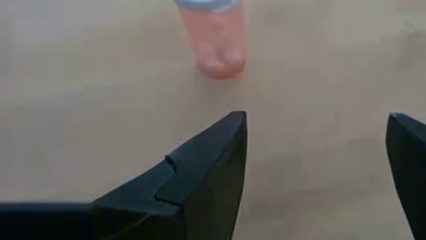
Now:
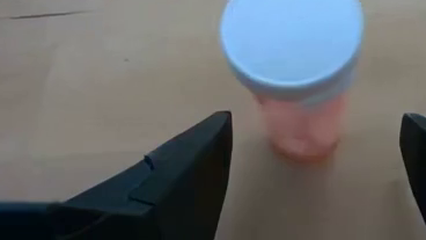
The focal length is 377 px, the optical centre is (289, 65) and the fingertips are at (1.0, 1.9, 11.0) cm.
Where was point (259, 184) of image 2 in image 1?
[194, 95]
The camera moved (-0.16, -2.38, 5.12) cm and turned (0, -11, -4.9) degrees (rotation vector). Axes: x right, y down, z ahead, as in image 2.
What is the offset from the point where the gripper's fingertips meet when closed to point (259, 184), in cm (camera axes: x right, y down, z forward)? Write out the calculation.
In image 1: (194, 95)
Lens distortion: small
Corrected for the turn = (194, 95) rotated by (0, 11, 4.9) degrees = (266, 89)
Disparity in y = 89 − 184 = -95 px
Pixels from centre = 89 − 65 = 24 px
Depth = (focal length × move down − pixels from centre × move ahead) / disparity = (377 × (-2.38) − 24 × 5.12) / (-95) = (-897.26 − 122.88) / (-95) = -1020.14 / (-95) = 10.7 cm
Right of the camera = (x − centre x) × depth / focal length = (259 − 289) × 10.7 / 377 = -0.9 cm
Down from the camera = (y − centre y) × depth / focal length = (184 − 65) × 10.7 / 377 = 3.4 cm
Offset = (right, down, depth) − fingertips = (-0.9, 3.4, 10.7) − (1.0, 1.9, 11.0) = (-1.9, 1.5, -0.3) cm
Would closing now pinch that exact spot? maybe
